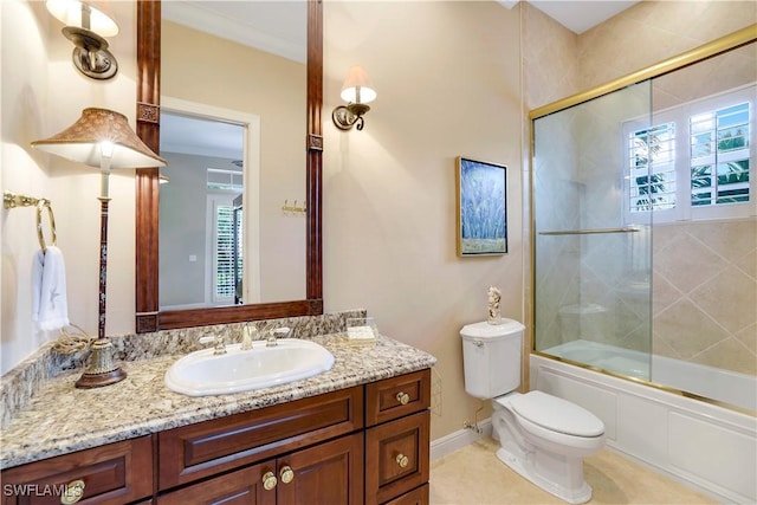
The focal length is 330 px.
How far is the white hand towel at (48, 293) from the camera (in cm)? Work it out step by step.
Endpoints: (46, 246), (52, 331)
Real size ~ 24.1 cm
Size in the image = sqrt((52 - 46)**2 + (331 - 246)**2) = 85 px
Distance from the camera = focal length * real size / size in the image = 330 * 24.1 / 85 = 93.6 cm
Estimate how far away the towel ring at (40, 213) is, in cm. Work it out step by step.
Endpoints: (40, 198), (45, 250)
Real size ~ 14.6 cm
Size in the image = sqrt((45 - 40)**2 + (250 - 198)**2) = 52 px
Distance from the camera = focal length * real size / size in the image = 330 * 14.6 / 52 = 92.7 cm
